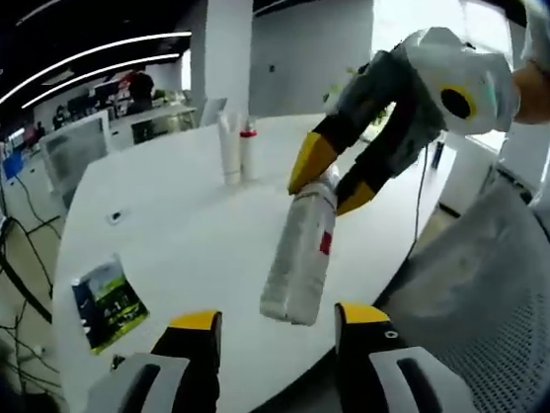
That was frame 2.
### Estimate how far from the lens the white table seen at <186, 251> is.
32.1 cm

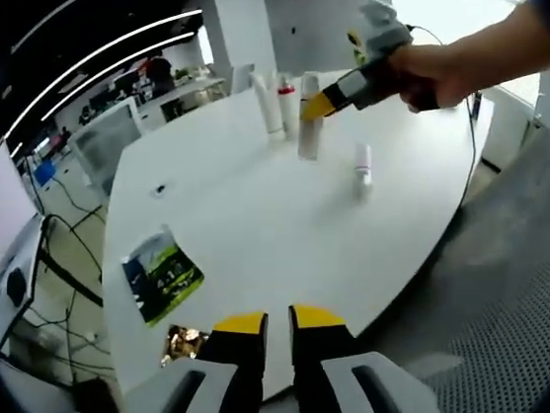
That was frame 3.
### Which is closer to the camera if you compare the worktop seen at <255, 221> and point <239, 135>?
the worktop seen at <255, 221>

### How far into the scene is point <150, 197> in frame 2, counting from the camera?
46.1 cm

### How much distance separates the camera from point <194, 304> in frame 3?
23.1 cm

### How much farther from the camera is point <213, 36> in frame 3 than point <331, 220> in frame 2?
197.4 cm

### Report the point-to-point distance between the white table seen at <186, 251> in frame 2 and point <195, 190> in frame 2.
21.2 cm

